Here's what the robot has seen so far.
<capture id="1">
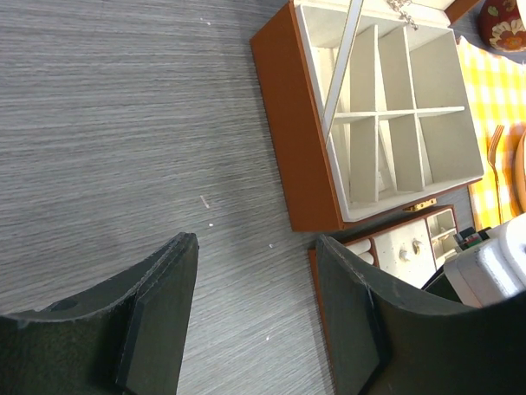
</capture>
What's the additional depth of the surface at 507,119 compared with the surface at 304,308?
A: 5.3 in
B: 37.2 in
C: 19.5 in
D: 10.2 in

D: 10.2 in

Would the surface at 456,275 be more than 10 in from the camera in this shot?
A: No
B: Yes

A: No

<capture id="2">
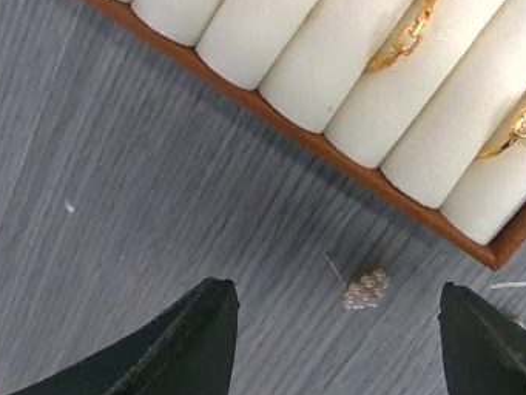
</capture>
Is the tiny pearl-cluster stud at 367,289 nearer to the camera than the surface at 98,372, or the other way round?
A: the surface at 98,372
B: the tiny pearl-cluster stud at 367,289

A: the surface at 98,372

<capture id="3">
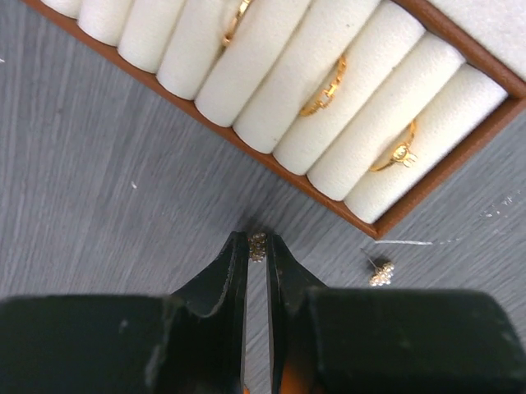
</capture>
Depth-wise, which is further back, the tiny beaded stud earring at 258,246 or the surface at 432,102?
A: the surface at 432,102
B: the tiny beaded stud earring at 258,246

B: the tiny beaded stud earring at 258,246

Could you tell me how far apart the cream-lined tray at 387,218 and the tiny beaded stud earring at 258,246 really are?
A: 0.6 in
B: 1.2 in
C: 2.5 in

C: 2.5 in

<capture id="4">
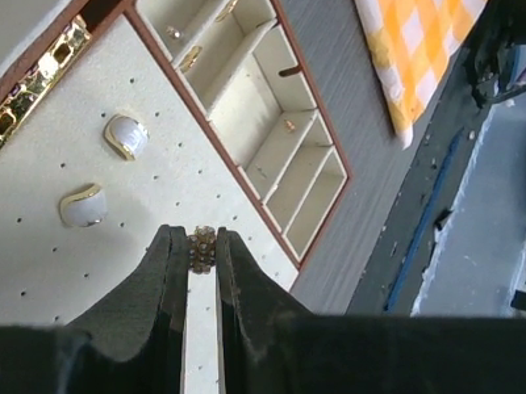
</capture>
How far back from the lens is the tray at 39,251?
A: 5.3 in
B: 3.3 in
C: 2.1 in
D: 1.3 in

A: 5.3 in

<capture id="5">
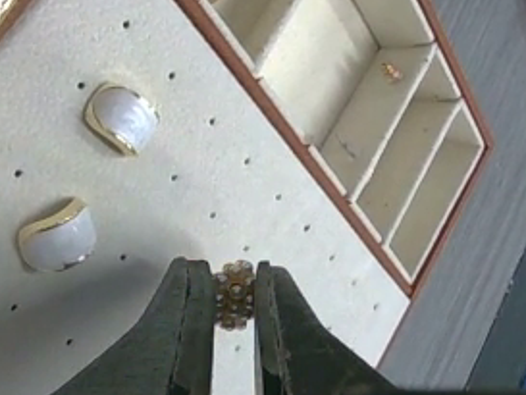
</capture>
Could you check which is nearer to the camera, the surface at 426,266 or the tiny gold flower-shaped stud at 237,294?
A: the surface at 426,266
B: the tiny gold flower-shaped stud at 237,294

B: the tiny gold flower-shaped stud at 237,294

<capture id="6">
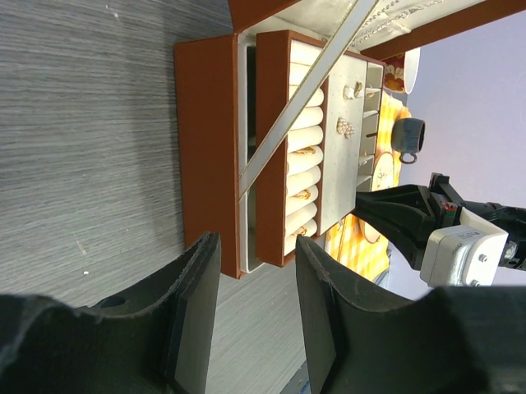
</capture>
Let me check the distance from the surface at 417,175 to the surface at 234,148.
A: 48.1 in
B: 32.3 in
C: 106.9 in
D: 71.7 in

B: 32.3 in

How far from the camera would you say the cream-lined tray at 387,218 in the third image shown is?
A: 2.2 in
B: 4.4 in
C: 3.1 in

B: 4.4 in

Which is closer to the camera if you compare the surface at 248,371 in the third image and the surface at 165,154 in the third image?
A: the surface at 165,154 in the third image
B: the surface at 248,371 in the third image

A: the surface at 165,154 in the third image

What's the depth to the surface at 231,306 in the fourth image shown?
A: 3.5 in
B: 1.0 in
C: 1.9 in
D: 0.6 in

A: 3.5 in

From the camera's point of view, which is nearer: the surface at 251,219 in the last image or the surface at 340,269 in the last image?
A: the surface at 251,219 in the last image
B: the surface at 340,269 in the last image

B: the surface at 340,269 in the last image

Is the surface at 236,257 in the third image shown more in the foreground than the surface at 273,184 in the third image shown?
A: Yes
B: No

A: Yes

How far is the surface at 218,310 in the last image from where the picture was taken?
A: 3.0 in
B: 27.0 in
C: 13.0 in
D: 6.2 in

C: 13.0 in

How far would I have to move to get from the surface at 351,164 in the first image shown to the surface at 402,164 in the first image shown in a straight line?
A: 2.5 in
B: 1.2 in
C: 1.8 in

A: 2.5 in

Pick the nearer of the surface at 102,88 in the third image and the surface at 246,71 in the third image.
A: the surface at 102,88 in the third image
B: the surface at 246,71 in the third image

B: the surface at 246,71 in the third image

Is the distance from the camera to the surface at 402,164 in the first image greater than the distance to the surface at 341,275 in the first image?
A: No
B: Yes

B: Yes

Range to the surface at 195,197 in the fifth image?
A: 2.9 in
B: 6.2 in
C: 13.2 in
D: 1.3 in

B: 6.2 in

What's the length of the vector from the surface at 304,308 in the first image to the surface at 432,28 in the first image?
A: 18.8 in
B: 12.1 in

B: 12.1 in

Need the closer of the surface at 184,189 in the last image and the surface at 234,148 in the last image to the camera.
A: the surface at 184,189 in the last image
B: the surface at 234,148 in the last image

B: the surface at 234,148 in the last image

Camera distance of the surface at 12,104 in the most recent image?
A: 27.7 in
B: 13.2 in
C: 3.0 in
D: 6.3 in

D: 6.3 in

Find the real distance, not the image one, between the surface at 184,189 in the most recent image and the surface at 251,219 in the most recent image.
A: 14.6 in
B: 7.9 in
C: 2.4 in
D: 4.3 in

C: 2.4 in

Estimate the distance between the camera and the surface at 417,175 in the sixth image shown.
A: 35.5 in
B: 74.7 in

A: 35.5 in

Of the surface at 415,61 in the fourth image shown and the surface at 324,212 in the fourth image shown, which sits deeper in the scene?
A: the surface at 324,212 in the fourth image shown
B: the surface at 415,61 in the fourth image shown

B: the surface at 415,61 in the fourth image shown

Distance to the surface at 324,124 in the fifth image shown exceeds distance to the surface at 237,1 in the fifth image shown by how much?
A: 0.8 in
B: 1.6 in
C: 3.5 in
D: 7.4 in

B: 1.6 in

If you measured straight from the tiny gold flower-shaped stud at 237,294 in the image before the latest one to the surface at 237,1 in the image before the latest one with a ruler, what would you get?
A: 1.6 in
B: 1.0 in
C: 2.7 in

C: 2.7 in

